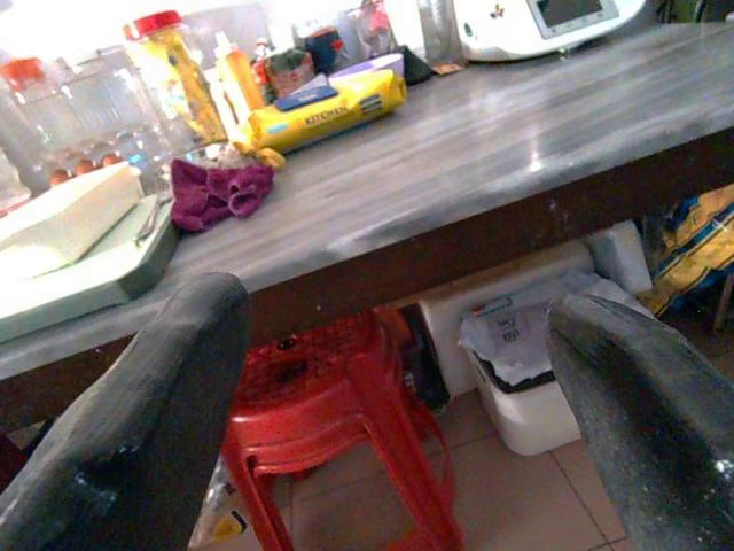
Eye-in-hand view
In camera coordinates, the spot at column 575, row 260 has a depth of 39.6 inches.
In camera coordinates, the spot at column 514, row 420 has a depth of 35.3 inches.
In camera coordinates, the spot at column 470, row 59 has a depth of 33.6 inches.
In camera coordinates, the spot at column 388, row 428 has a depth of 27.0 inches.
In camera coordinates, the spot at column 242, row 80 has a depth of 30.1 inches.
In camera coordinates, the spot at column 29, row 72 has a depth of 33.1 inches.
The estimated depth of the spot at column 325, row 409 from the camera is 24.8 inches.
